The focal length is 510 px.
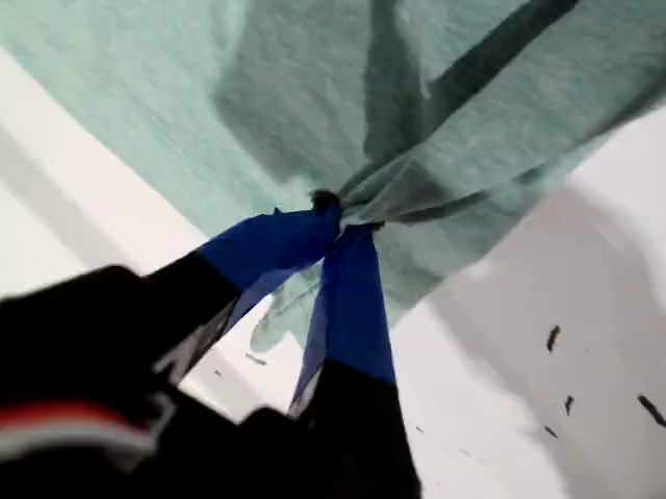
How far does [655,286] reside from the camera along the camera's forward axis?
0.449ft

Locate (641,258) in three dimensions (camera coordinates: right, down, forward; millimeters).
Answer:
(81, 2, 135)

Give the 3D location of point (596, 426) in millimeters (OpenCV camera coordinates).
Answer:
(92, 61, 177)

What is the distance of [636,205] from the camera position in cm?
12.8

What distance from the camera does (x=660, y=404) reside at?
0.526 feet

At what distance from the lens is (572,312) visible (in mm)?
153

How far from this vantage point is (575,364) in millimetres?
164

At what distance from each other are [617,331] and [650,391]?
0.026 meters

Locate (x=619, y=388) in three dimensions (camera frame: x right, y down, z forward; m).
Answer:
(0.092, 0.044, 0.163)

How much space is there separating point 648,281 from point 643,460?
0.080 metres

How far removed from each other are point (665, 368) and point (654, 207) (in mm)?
55

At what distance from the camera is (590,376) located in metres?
0.165

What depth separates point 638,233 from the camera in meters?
0.131

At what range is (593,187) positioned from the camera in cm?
12.9

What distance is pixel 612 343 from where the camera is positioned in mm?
154
